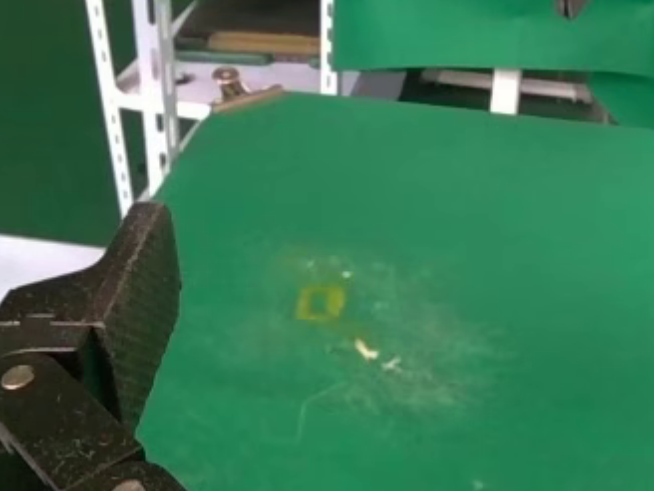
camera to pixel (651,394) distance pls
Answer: 53.1 cm
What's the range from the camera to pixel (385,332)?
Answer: 57.1 cm
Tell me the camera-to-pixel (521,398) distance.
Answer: 52.9 cm
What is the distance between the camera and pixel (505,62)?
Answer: 134.0 cm
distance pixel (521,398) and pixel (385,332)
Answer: 9.7 cm
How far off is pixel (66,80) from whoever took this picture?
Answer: 241.4 cm
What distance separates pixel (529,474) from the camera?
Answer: 48.8 cm
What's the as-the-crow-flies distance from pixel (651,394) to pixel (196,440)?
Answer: 27.4 cm
